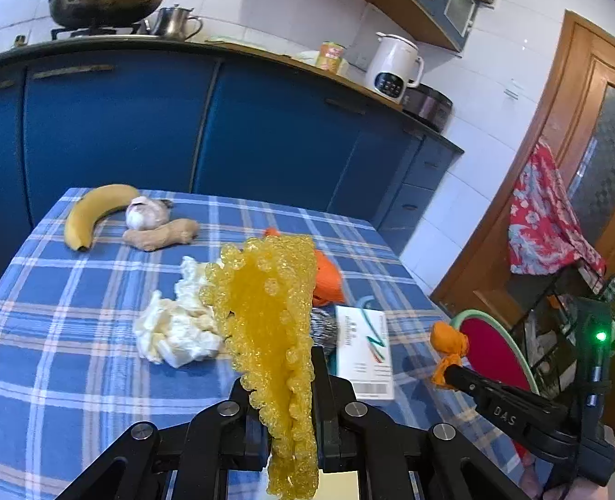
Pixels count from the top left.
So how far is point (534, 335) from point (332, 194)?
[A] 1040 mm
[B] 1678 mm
A
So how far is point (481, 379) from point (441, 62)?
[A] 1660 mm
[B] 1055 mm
A
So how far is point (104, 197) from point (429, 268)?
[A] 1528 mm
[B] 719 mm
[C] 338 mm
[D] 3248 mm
A
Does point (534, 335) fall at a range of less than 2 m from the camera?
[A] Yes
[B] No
A
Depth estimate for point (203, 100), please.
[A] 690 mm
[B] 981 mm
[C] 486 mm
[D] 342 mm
C
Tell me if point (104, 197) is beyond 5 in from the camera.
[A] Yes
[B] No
A
